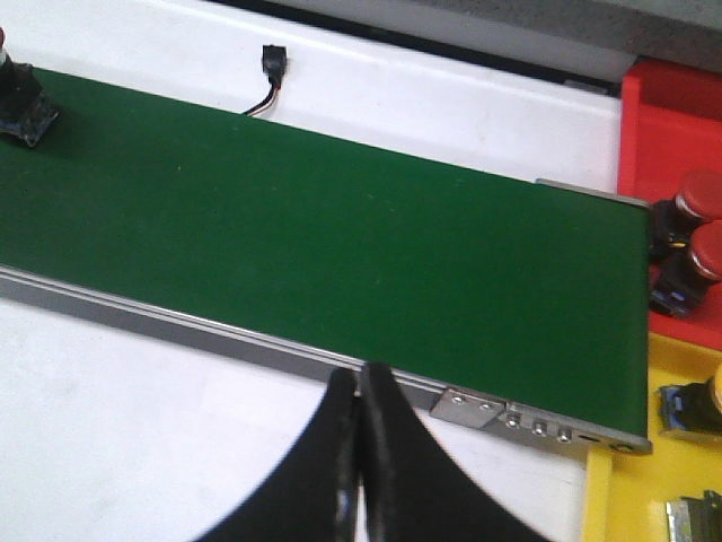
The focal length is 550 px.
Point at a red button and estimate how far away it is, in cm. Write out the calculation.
Position in the image: (705, 247)
Edge pixels: (706, 224), (706, 276)
Size in the image = 276 − 224 = 52 px
Real size ≈ 3.3 cm
Distance = focal length × real size ÷ size in the image = 550 × 3.3 ÷ 52 = 34.9 cm
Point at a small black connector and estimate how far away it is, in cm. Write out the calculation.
Position in the image: (274, 61)
Edge pixels: (274, 45), (274, 87)
Size in the image = 87 − 45 = 42 px
Real size ≈ 3.8 cm
Distance = focal length × real size ÷ size in the image = 550 × 3.8 ÷ 42 = 49.8 cm
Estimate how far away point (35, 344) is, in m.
0.381
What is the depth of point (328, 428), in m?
0.086
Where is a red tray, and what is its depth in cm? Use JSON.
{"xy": [670, 101], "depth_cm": 48.5}
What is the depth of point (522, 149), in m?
0.469
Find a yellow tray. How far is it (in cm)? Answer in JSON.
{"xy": [630, 488], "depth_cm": 35.0}
